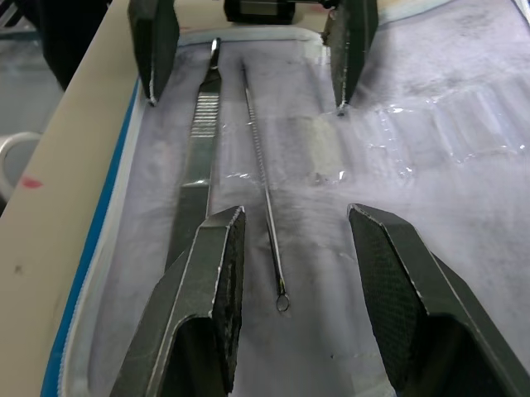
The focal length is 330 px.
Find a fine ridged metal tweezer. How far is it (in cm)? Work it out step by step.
Location: (194, 198)
Edge pixels: (187, 152), (214, 158)
Size in pixels = √((214 − 187)² + (158 − 152)²) = 28 px
Actual size ≈ 1.0 cm
Distance = focal length × actual size ÷ size in pixels = 330 × 1.0 ÷ 28 = 11.8 cm
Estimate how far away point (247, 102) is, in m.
0.136
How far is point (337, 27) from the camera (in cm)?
13.9
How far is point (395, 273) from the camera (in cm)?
6.7
